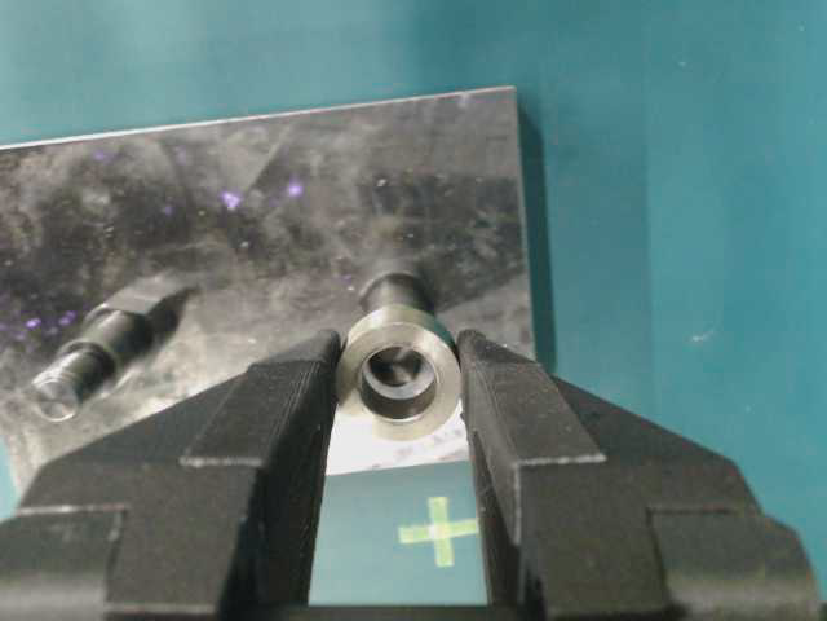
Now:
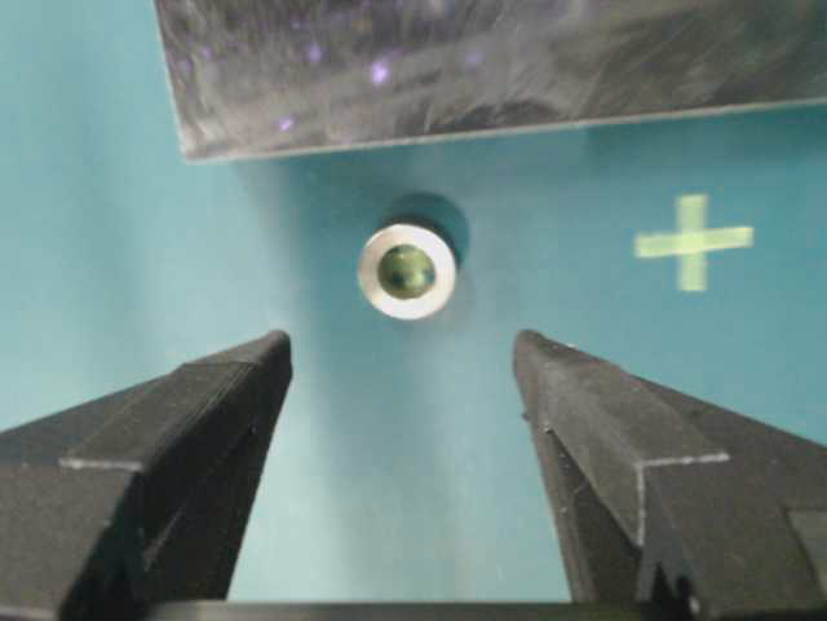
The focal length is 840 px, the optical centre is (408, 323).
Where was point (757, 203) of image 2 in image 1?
hidden
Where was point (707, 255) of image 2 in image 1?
[453, 539]
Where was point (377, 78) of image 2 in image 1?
hidden
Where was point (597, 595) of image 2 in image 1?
on the gripper
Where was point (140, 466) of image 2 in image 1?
on the gripper
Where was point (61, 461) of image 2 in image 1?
on the gripper
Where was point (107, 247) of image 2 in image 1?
out of view
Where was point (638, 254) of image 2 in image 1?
[401, 541]
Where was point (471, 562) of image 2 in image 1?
out of view
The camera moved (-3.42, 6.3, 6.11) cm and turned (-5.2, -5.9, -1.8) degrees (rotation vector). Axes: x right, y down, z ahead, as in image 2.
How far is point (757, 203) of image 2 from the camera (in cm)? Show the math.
In image 1: hidden, so can't triangulate
Depth ≈ 20.6 cm
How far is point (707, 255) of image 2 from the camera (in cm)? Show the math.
In image 1: (453, 539)
Lens distortion: small
Corrected for the turn = (453, 539) rotated by (5.2, 5.9, 1.8) degrees = (533, 464)
Disparity in y = 464 − 255 = 209 px
Pixels from centre = 464 − 323 = 141 px
Depth = (focal length × move down − pixels from centre × move ahead) ÷ disparity = (840 × 6.3 − 141 × 6.11) ÷ 209 = (5292 − 861.51) ÷ 209 = 4430.49 ÷ 209 = 21.2 cm
